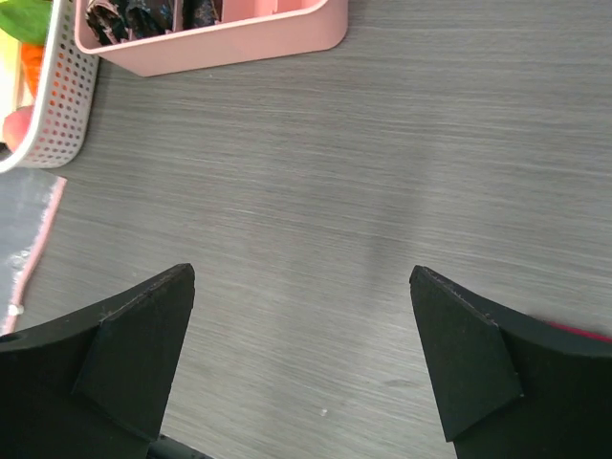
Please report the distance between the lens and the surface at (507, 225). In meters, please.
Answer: 0.342 meters
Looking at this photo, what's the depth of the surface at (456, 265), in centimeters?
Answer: 35.4 centimeters
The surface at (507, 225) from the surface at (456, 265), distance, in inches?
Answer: 2.3 inches
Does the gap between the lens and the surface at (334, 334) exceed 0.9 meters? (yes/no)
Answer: no
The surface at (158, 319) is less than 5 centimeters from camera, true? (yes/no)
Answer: no
